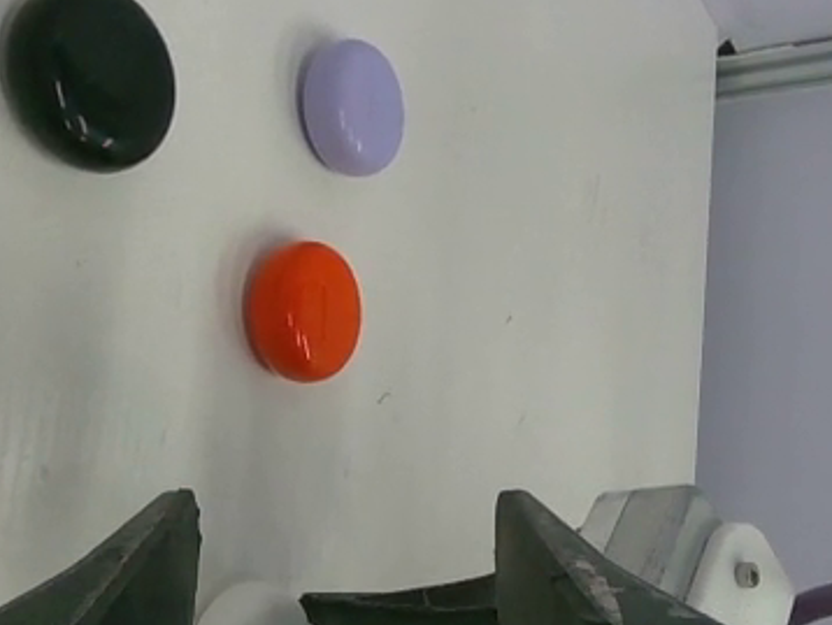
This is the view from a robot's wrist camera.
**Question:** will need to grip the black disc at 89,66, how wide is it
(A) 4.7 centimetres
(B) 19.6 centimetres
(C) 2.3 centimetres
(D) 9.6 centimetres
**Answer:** (A) 4.7 centimetres

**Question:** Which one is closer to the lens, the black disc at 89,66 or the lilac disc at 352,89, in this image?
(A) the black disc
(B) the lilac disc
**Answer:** (A) the black disc

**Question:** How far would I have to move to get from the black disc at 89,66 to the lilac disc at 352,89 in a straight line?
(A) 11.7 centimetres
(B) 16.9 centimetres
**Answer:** (A) 11.7 centimetres

